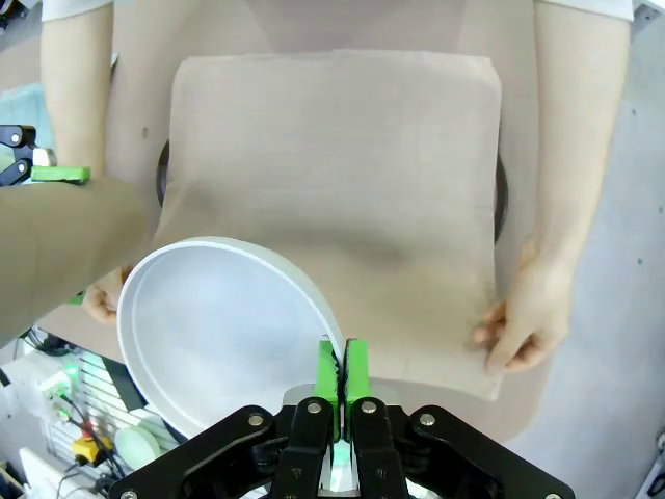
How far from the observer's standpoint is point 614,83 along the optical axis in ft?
0.668

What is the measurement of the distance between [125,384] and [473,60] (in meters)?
0.843

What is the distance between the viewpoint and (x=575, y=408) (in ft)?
4.185

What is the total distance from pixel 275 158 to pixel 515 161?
0.286 meters

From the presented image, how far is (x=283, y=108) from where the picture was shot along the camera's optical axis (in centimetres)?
43.2

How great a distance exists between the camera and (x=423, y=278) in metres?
0.428

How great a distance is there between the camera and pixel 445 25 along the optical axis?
39.1 centimetres

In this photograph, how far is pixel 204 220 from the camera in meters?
0.466

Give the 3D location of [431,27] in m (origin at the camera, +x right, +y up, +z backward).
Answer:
(0.120, 0.283, -0.395)

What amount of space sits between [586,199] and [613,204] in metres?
1.297

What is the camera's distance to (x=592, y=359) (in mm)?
1247

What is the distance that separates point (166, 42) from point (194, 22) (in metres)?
0.052

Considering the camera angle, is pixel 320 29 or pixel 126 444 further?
pixel 126 444

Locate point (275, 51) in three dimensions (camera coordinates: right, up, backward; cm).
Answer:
(-7.5, 26.5, -43.3)

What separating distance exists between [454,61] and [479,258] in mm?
237

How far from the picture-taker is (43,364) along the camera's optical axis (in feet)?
2.218

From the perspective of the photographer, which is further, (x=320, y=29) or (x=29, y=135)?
(x=320, y=29)

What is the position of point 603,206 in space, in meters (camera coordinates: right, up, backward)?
(1.037, 0.196, -1.187)

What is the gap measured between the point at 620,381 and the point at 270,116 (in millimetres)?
1685

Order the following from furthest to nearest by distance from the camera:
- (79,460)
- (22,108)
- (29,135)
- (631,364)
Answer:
(631,364) → (79,460) → (22,108) → (29,135)

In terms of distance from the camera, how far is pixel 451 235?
0.415m

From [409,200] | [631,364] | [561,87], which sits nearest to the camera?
[561,87]
